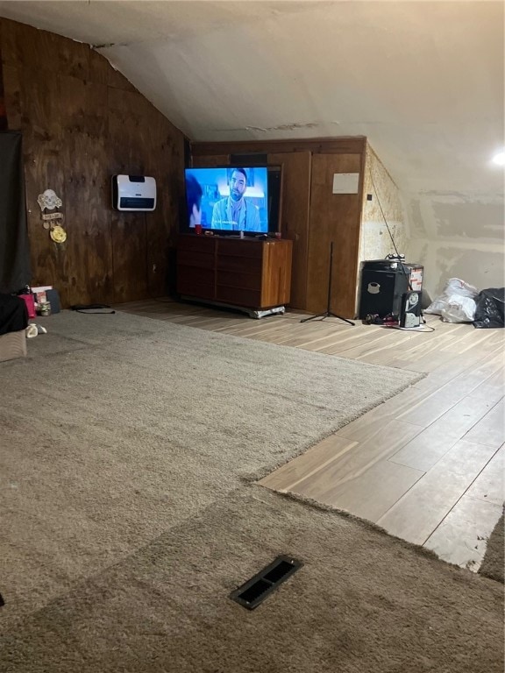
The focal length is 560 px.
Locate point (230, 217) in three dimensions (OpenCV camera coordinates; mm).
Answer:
(-251, -1335, 6246)

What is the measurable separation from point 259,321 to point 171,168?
2486 mm

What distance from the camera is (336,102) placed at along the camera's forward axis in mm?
5316

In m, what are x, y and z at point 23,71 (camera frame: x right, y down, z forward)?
(-2.22, -2.57, 5.38)

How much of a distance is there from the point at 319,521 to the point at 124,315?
4132 mm

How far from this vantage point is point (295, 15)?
4402mm

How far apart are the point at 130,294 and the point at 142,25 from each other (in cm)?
290

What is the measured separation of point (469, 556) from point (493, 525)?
26 cm

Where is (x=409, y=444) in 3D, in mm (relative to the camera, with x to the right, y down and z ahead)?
(805, 554, 2844)

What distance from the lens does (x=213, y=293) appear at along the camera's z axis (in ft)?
20.6

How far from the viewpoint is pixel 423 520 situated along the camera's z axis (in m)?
2.17

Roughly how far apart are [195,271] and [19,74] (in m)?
2.61

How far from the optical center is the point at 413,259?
21.9ft

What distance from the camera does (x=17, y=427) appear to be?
2.92 m

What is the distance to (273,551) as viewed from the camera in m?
1.95

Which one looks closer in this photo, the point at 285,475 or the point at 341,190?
the point at 285,475

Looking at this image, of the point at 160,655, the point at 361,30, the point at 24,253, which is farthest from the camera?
the point at 24,253

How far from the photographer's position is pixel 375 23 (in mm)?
4191

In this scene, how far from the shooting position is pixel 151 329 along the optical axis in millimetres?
5180

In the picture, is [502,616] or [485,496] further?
[485,496]

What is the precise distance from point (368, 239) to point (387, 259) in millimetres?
299

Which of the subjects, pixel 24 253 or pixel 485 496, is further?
pixel 24 253

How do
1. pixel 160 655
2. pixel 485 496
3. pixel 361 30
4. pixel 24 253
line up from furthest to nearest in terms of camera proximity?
pixel 24 253, pixel 361 30, pixel 485 496, pixel 160 655
